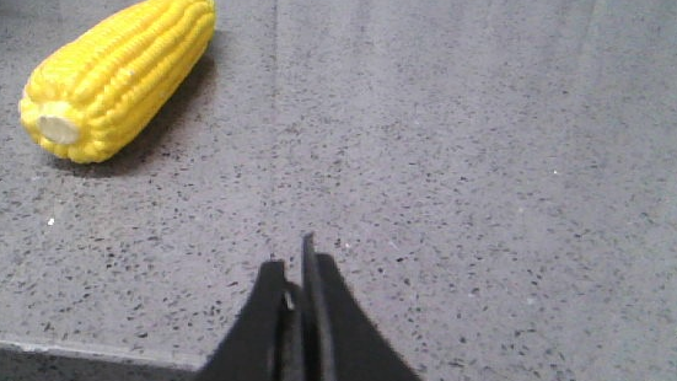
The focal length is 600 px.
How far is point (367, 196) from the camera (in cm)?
26.0
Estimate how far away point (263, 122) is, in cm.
31.3
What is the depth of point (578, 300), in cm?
21.2
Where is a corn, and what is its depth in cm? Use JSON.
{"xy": [98, 89], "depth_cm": 25.1}
